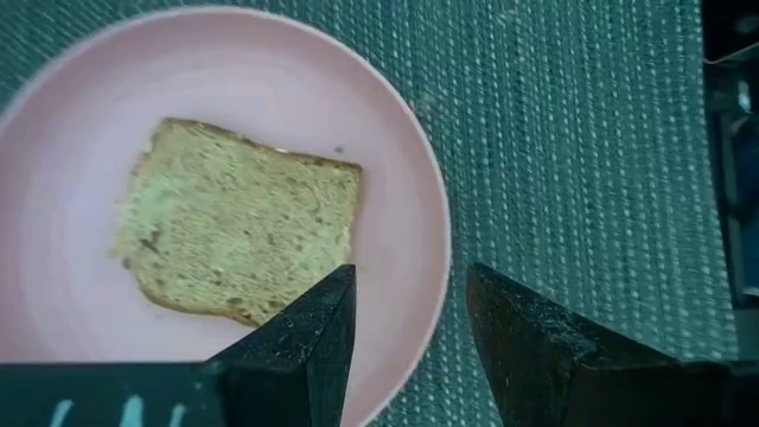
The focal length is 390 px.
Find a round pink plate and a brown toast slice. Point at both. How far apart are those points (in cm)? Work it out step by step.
Round pink plate: pixel (403, 154), depth: about 18.2 cm
Brown toast slice: pixel (237, 225), depth: about 18.4 cm
Offset in the image plane: about 8.6 cm
Depth offset = 18.4 - 18.2 = 0.2 cm
Straight-line distance = sqrt(offset in the image plane^2 + depth offset^2) = sqrt(8.6^2 + 0.2^2) = 8.6 cm
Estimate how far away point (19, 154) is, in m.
0.164
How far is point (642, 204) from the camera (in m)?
0.199
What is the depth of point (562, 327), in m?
0.067
